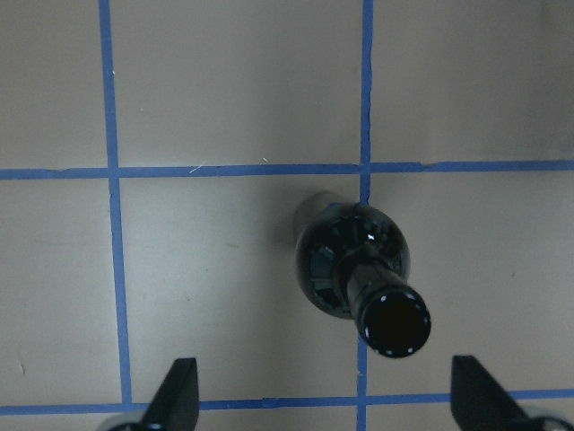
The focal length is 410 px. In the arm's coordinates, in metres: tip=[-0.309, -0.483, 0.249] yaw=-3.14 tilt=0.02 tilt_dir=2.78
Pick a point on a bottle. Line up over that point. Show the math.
Bottle: pixel (352, 250)
Spot straight below the gripper: (306, 293)
Offset right in the picture ≈ 0.024 m
Offset up in the picture ≈ 0.031 m
Picture right, in the arm's axes = (cos(yaw), sin(yaw)) = (cos(-3.14), sin(-3.14)) = (-1.000, -0.002)
Picture up, in the arm's axes = (-sin(yaw), cos(yaw)) = (0.002, -1.000)
Move = offset right × picture right + offset up × picture up = 0.024 × (-1.000, -0.002) + 0.031 × (0.002, -1.000) = (-0.024, -0.031) m
Target = tip + move = (-0.309, -0.483) + (-0.024, -0.031) = (-0.333, -0.514) m
Length of the move = √((-0.024)² + (-0.031)²) = 0.039 m
Already lined up (within 0.02 m)? 0.039 ≥ 0.02, so no
